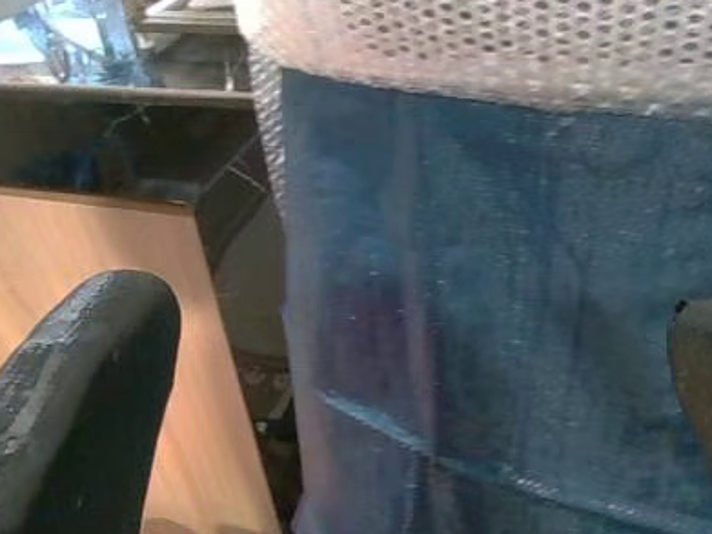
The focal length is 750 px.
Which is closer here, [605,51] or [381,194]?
[605,51]

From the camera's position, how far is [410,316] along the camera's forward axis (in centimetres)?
36.0

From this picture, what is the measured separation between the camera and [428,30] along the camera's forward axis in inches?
10.80

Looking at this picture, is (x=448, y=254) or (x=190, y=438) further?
(x=190, y=438)

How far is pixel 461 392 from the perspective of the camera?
363 millimetres

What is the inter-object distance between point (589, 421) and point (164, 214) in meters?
0.351

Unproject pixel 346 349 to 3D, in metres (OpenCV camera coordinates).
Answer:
(-0.005, 0.045, 0.400)

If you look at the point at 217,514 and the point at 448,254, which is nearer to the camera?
the point at 448,254

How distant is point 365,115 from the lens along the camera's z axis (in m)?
0.320

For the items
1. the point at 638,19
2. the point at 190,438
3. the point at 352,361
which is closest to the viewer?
the point at 638,19

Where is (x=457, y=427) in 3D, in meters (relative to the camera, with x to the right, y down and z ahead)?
(0.051, 0.081, 0.374)

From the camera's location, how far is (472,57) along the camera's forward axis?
27.5 centimetres

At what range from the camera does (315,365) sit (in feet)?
1.412

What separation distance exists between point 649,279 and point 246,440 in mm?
490

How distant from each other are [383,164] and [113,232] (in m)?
0.335

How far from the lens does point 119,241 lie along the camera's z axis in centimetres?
59.4

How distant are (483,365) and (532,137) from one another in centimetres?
11.7

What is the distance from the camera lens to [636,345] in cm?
31.2

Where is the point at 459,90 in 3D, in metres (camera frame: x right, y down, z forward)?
(0.041, -0.069, 0.287)

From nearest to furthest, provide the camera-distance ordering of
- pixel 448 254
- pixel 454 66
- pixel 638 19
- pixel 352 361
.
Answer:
pixel 638 19
pixel 454 66
pixel 448 254
pixel 352 361

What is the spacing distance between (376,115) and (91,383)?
261mm

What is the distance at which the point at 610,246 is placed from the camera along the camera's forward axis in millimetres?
297
